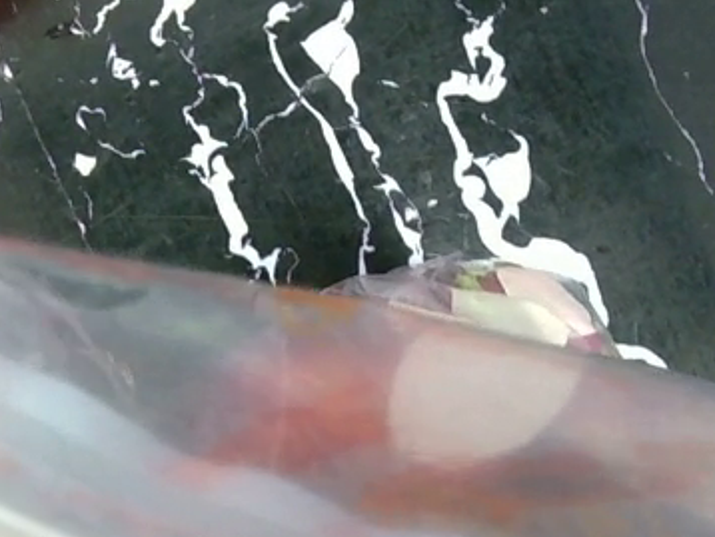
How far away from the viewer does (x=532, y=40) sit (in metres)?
0.233

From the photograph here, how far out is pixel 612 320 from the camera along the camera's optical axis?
0.227m

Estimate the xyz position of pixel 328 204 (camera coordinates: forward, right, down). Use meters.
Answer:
(0.230, -0.008, -0.018)

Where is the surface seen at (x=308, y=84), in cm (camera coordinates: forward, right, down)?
(23.3, -1.4, -5.3)

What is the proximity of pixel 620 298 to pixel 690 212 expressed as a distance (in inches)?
1.26

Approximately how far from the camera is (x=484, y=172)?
230 millimetres

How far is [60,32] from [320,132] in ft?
0.270

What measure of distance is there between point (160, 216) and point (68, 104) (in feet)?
0.140

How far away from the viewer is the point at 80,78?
23.4 centimetres

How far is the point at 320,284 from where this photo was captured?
228 millimetres

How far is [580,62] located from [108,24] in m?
0.138

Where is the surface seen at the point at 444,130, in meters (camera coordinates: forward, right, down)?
(0.231, 0.025, -0.039)

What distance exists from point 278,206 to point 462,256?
0.055 m

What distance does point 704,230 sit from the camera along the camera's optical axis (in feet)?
0.748

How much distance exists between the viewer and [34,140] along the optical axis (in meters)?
0.233

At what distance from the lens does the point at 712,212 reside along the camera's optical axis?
228 mm

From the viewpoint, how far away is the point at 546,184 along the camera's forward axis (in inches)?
9.04

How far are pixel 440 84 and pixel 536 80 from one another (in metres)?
0.028
